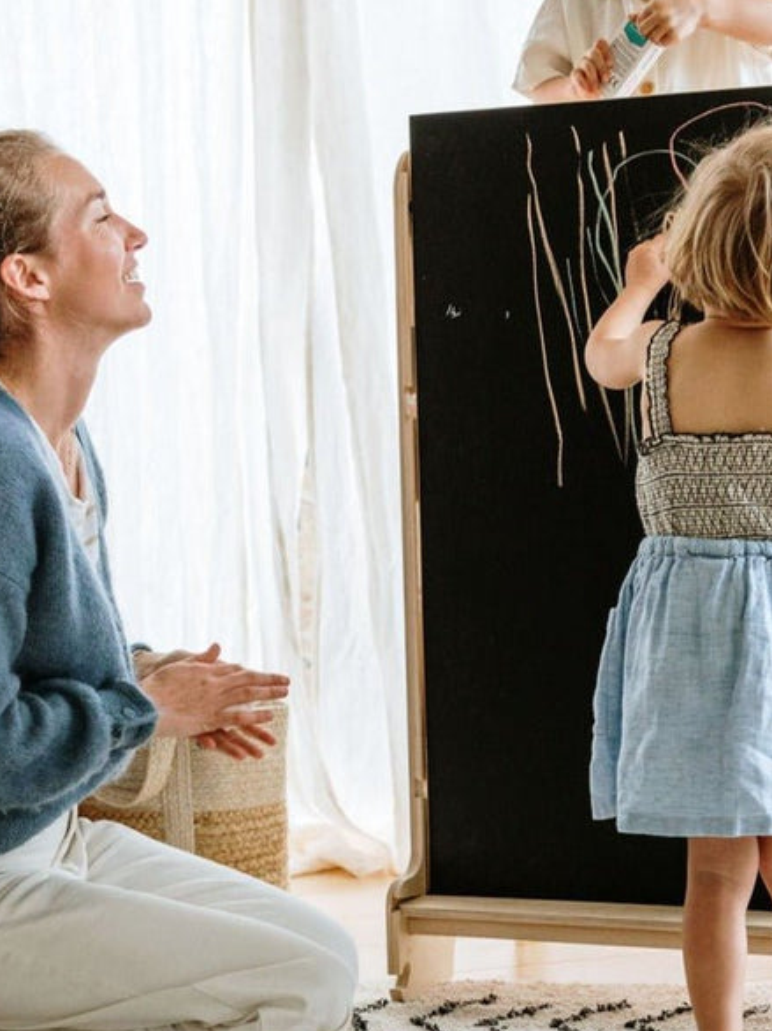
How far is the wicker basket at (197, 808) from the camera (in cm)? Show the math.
Opposite edges: (80, 809), (288, 809)
Physical size ≈ 24.6 cm
Apparent size = 288 - 80 = 208 px
Focal length ≈ 1770 px
Distance = focal length · physical size / apparent size = 1770 · 24.6 / 208 = 209.3 cm
